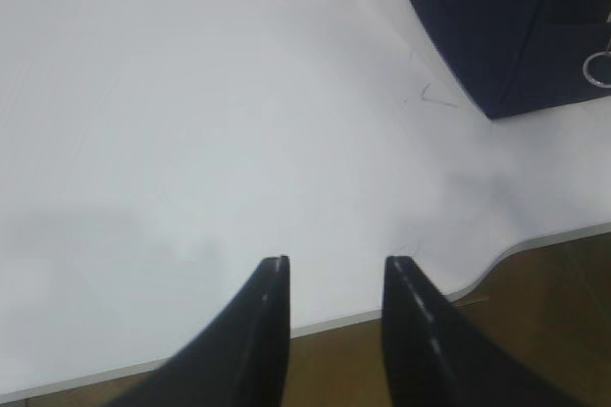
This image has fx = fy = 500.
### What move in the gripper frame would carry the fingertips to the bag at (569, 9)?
The TCP reaches the bag at (569, 9) after a tool-frame translation of 172 mm to the right, 47 mm up and 284 mm forward.

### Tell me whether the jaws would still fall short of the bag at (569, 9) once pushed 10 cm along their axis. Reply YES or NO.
YES.

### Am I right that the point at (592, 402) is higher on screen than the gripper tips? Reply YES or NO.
NO.

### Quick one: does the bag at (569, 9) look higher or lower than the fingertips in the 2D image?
The bag at (569, 9) is higher in the 2D image.

